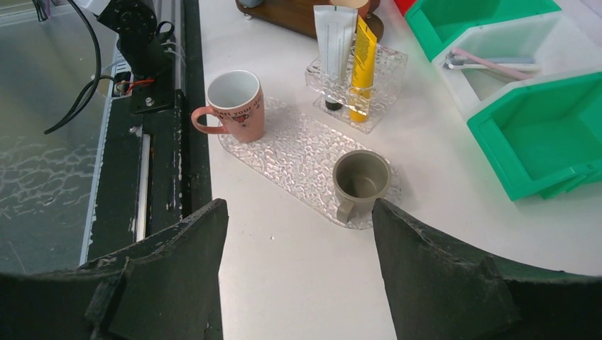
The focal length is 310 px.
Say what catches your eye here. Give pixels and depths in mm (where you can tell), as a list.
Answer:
- white tube (334, 36): 362 mm
- clear holder (384, 71)
- yellow tube (363, 57): 353 mm

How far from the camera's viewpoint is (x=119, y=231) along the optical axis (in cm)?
39.1

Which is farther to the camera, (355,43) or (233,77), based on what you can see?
(233,77)

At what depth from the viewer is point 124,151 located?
0.457m

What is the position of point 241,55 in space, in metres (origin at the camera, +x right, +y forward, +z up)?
(-0.114, 0.555, 0.208)

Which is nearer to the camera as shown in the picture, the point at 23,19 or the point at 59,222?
the point at 59,222

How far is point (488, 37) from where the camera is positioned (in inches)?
17.07

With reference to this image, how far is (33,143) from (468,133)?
2.186ft

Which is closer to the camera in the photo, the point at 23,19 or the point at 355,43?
the point at 355,43

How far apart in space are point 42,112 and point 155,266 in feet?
2.009

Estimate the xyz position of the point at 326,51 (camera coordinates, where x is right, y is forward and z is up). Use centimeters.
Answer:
(2.8, 37.8, 14.7)

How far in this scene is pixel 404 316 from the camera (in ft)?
0.342

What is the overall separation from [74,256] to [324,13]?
423mm

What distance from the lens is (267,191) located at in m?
0.411

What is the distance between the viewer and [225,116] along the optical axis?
38.0 cm

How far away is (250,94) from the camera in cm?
40.9

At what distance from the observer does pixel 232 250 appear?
14.73 inches

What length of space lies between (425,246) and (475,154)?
15.22 inches
